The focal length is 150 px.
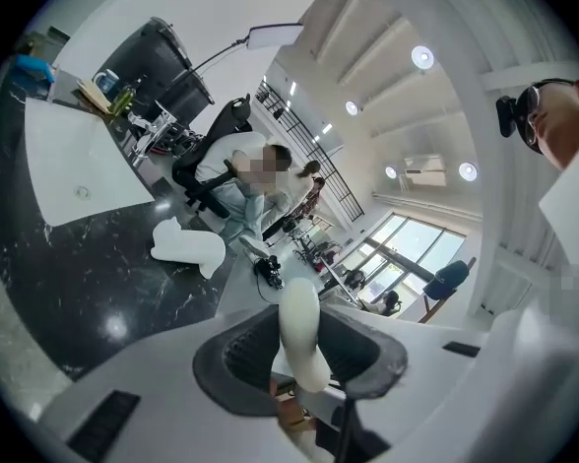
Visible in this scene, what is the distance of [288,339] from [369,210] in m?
7.58

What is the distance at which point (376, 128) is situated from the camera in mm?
4852

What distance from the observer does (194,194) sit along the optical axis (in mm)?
933

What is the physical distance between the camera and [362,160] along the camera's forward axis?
19.089ft

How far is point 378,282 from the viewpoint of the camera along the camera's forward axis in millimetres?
4364

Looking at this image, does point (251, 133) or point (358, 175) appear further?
point (358, 175)

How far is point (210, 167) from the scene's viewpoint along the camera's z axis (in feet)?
3.13

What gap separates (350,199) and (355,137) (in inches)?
108.42

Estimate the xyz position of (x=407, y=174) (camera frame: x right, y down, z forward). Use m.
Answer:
(4.087, -1.999, 4.177)

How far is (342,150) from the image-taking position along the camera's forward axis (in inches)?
224.95

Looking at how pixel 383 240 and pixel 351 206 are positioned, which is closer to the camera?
pixel 383 240

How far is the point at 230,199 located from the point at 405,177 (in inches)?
255.27

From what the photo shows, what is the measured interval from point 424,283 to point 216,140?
5357 millimetres

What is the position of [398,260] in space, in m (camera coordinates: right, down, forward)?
(3.654, 0.982, 4.276)

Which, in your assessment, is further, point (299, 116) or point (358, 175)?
point (358, 175)

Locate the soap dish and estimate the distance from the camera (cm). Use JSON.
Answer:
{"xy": [188, 248], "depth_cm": 28.3}

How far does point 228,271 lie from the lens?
1.395 ft

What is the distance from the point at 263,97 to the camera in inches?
178.48
